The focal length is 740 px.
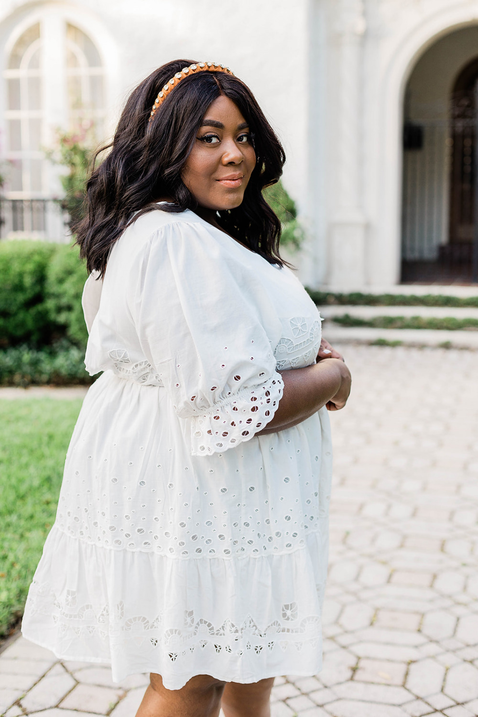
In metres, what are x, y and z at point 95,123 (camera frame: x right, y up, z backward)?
(-2.10, 3.45, -10.93)

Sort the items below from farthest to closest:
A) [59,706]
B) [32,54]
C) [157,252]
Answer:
[32,54] → [59,706] → [157,252]

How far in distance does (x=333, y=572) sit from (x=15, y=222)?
9.41m

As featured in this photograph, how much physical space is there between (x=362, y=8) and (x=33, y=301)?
19.6 ft

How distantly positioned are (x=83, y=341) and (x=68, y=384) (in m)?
0.46

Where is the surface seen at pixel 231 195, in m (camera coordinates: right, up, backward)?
(-0.02, 0.36, -1.62)

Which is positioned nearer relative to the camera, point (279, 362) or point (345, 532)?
point (279, 362)

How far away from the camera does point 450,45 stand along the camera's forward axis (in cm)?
1385

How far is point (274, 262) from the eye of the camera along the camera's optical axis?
1873 millimetres

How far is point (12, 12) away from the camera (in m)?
11.0

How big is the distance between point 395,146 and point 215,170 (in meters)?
9.49

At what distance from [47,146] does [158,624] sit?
35.0 ft

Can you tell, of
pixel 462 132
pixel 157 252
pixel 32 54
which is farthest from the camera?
pixel 462 132

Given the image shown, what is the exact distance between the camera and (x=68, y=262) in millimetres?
7531

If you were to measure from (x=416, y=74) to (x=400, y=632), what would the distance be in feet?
43.4

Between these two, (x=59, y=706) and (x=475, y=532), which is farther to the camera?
(x=475, y=532)

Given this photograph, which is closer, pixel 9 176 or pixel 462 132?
pixel 9 176

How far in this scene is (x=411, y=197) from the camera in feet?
47.7

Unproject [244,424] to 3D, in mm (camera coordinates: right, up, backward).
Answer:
(12, -129, -1459)

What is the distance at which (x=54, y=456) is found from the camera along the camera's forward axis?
4887mm

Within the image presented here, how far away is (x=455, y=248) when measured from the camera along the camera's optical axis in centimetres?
1391

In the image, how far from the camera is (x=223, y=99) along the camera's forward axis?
157 centimetres

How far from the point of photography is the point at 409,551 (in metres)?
3.75
